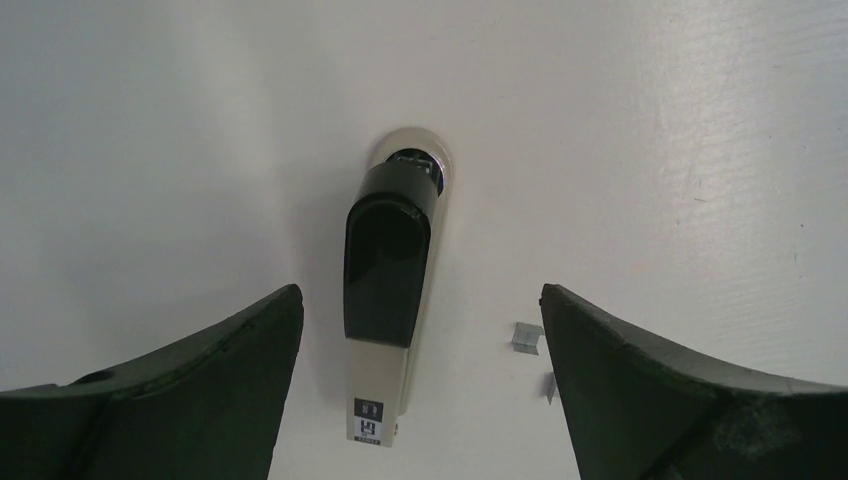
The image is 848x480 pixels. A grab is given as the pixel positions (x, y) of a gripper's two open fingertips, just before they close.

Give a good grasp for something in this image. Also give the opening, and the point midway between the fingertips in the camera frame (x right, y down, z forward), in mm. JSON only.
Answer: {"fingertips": [[330, 307], [440, 325]], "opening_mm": 48, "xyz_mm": [-18, 31, 185]}

